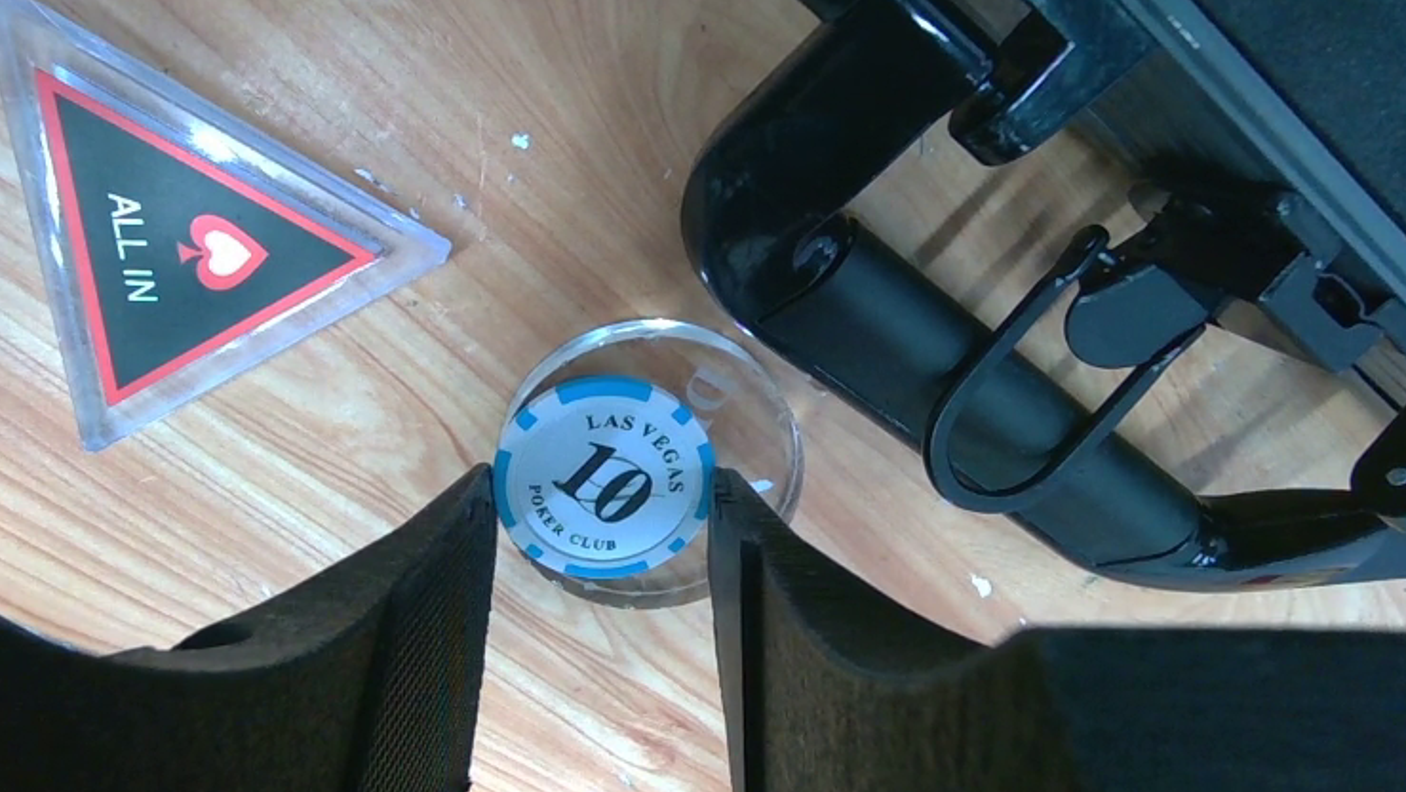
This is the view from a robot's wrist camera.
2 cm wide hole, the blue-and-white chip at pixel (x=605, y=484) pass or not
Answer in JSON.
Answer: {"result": false}
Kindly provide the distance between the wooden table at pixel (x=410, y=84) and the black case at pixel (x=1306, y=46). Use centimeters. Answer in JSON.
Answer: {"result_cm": 11.7}
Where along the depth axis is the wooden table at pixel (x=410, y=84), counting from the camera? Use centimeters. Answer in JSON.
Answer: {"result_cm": 13.0}
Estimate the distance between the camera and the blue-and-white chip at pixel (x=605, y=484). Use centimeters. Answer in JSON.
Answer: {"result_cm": 13.9}
